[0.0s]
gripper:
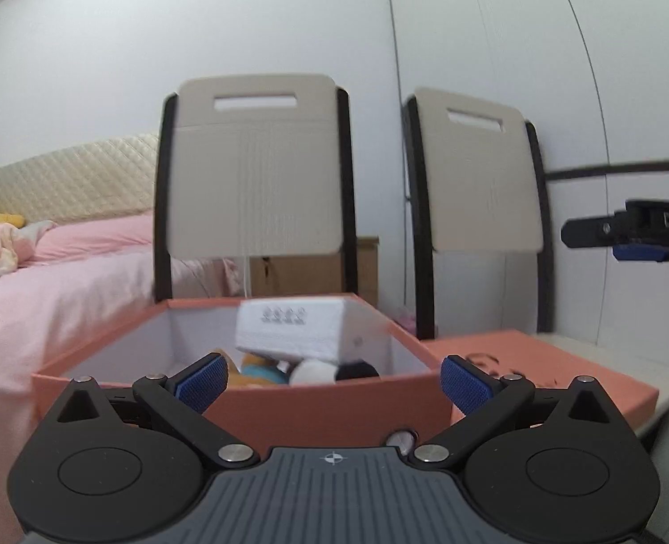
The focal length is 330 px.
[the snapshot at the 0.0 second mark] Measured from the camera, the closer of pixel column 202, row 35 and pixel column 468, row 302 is pixel column 468, row 302.
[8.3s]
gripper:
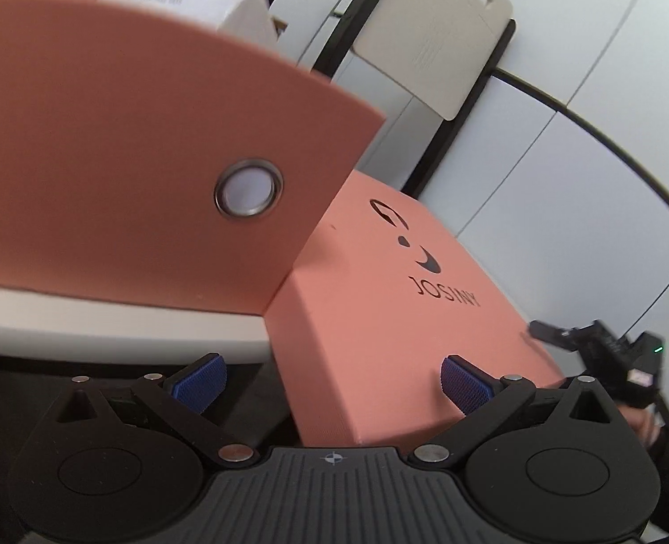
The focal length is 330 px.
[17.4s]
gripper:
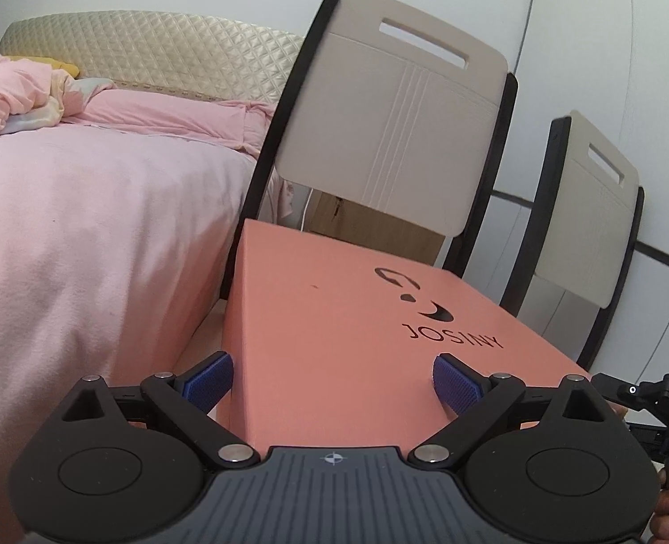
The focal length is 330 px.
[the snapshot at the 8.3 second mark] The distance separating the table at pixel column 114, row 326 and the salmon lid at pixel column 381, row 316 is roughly 13cm.
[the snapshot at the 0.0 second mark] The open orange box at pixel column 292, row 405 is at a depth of 18cm.
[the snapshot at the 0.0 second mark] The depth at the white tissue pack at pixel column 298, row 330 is 29cm.
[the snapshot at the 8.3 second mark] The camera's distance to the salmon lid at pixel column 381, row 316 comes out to 17cm.
